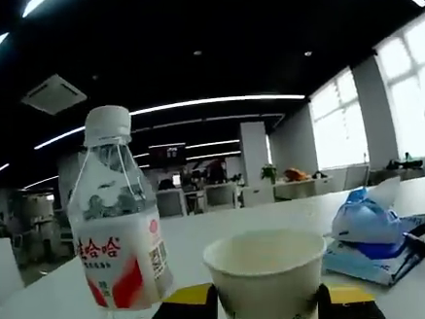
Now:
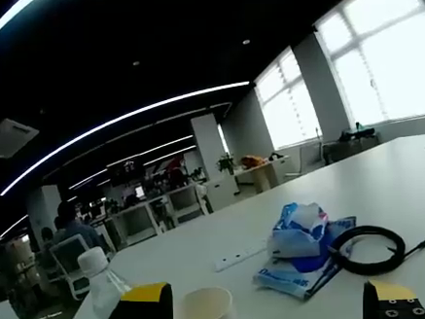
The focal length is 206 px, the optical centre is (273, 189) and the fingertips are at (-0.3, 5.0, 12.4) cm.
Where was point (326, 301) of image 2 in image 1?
[412, 291]
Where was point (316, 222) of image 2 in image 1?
[390, 207]
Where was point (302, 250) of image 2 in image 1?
[376, 234]
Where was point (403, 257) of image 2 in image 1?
out of view
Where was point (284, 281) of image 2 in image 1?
[359, 263]
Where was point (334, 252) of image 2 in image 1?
[415, 239]
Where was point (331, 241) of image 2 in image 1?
[407, 231]
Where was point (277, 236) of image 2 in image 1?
[348, 213]
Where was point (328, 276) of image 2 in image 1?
[410, 265]
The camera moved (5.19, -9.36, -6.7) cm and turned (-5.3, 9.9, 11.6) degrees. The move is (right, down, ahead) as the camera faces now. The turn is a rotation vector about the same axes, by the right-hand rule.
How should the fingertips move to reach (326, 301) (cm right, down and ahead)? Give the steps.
In image 1: (412, 291)
Lens distortion: large, but it has little effect on this depth
Without the rotation = (412, 291) rotated by (5.3, -9.9, -11.6) degrees = (375, 237)
Shift in y = 237 - 301 = -64 px
Pixels from centre = 237 - 189 = 48 px
Depth = (focal length * move down - pixels from centre * move ahead) / shift = (206 * (-9.36) - 48 * (-6.7)) / (-64) = (-1928.16 - (-321.6)) / (-64) = -1606.56 / (-64) = 25.1 cm
Right of the camera ~ 7.4 cm
Down from the camera ~ 15.5 cm
From the fingertips = (right, down, depth) - fingertips = (7.4, 15.5, 25.1) - (-0.3, 5.0, 12.4) = (7.7, 10.5, 12.7) cm
Would closing now pinch that exact spot? no
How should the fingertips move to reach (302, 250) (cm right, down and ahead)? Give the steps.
In image 1: (376, 234)
Lens distortion: large, but it has little effect on this depth
Without the rotation = (376, 234) rotated by (5.3, -9.9, -11.6) degrees = (338, 196)
Shift in y = 196 - 250 = -54 px
Pixels from centre = 196 - 189 = 7 px
Depth = (focal length * move down - pixels from centre * move ahead) / shift = (206 * (-9.36) - 7 * (-6.7)) / (-54) = (-1928.16 - (-46.9)) / (-54) = -1881.26 / (-54) = 34.8 cm
Right of the camera ~ 5.1 cm
Down from the camera ~ 10.6 cm
From the fingertips = (right, down, depth) - fingertips = (5.1, 10.6, 34.8) - (-0.3, 5.0, 12.4) = (5.4, 5.6, 22.4) cm
Would closing now pinch that exact spot? no
